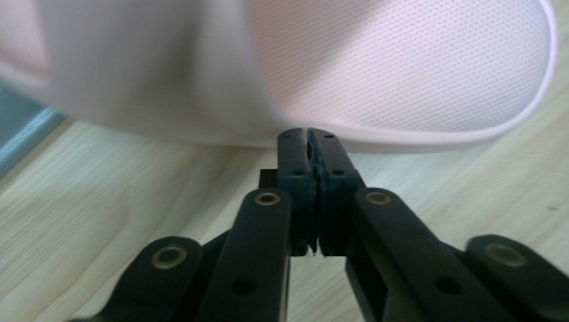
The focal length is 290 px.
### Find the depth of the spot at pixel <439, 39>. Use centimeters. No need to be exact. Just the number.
15

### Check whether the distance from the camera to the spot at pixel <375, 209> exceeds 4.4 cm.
yes

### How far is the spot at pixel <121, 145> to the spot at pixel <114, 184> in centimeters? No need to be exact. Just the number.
2

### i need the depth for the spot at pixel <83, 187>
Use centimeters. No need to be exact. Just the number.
15

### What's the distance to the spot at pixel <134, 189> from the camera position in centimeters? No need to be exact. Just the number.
15

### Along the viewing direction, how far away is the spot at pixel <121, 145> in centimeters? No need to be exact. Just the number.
15

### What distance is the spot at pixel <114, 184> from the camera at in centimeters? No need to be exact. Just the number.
15

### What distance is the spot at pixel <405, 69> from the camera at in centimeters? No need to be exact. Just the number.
15

